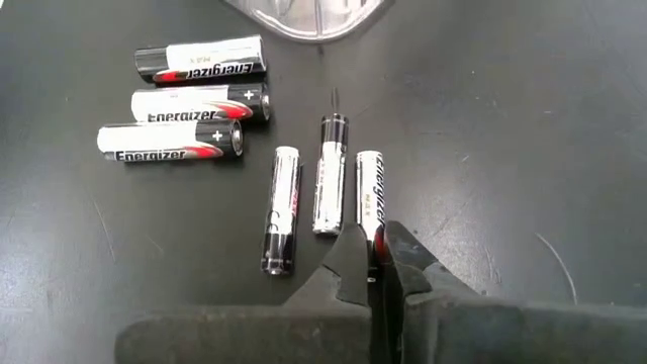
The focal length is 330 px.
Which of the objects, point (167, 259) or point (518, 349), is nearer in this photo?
point (518, 349)

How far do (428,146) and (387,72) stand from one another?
0.036m

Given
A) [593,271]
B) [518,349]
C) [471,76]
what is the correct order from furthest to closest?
[471,76]
[593,271]
[518,349]

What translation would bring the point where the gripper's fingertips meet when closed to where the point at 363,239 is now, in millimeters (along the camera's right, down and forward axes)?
(0, -3, -17)

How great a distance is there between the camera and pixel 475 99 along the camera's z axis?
0.128m

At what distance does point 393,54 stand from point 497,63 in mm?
42

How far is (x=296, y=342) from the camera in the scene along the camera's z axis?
36mm

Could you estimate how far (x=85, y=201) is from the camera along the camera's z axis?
0.121 m

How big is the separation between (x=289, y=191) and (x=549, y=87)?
110 millimetres

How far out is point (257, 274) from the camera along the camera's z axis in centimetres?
11.1

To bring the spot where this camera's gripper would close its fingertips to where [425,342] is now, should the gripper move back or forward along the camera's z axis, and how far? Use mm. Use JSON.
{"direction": "back", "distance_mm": 56}

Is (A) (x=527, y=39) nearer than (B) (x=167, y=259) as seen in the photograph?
No

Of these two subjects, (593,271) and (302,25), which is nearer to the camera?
(593,271)

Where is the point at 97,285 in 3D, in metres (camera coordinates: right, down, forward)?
(-0.078, 0.035, 0.111)

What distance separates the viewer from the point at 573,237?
0.362 feet

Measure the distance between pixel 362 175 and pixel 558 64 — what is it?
95mm

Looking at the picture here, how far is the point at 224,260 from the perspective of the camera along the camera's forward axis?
11.2cm

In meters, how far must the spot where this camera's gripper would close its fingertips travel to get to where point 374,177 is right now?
0.022

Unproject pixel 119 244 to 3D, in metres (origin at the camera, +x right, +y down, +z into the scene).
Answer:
(-0.073, 0.022, 0.115)

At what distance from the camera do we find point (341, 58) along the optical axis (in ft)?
0.448

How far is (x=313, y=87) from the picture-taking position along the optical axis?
0.435ft

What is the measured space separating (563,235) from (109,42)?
197 mm

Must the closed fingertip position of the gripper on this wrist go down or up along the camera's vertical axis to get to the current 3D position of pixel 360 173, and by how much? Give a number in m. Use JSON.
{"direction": "up", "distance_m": 0.022}

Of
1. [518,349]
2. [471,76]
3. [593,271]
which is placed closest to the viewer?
[518,349]

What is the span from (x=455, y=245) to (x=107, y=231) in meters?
0.123

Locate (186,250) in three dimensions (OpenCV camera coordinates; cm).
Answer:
(-4.9, 2.3, 11.4)

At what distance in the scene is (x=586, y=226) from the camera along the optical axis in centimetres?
11.1
